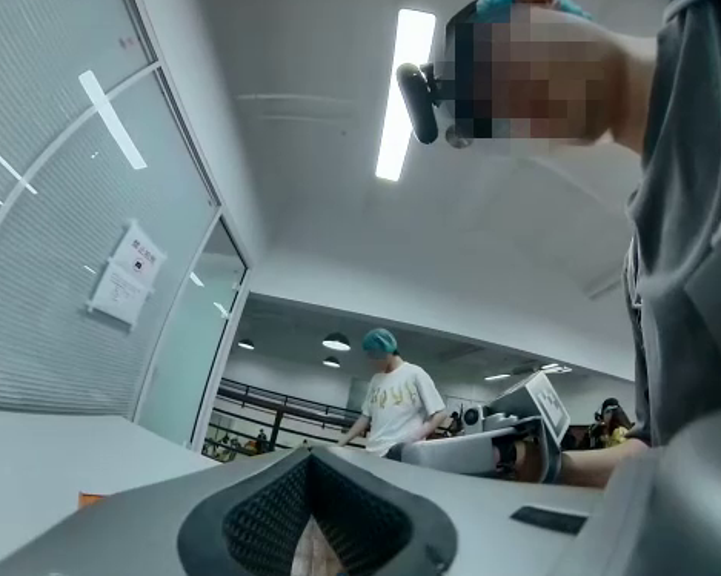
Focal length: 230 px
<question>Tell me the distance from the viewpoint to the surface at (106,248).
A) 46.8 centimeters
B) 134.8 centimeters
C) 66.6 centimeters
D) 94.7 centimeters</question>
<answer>C)</answer>
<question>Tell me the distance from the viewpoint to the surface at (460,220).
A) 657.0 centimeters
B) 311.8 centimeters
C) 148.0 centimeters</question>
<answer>B)</answer>
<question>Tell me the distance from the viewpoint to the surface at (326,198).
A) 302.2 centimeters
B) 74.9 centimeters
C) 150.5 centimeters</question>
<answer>A)</answer>
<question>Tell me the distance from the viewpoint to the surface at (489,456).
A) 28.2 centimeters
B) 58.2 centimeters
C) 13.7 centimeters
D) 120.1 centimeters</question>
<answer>C)</answer>
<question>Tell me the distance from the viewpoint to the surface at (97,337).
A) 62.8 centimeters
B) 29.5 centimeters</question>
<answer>A)</answer>
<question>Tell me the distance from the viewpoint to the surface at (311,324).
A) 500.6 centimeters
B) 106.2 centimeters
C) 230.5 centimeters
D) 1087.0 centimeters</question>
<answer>A)</answer>
